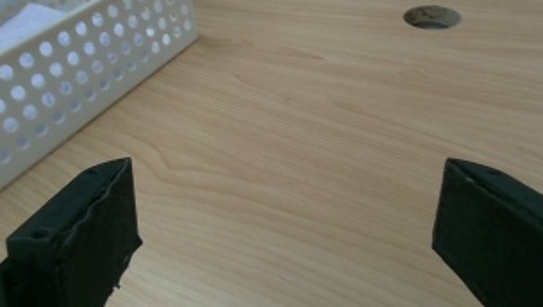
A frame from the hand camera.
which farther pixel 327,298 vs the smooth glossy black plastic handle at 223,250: No smooth glossy black plastic handle in view
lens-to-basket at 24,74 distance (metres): 0.236
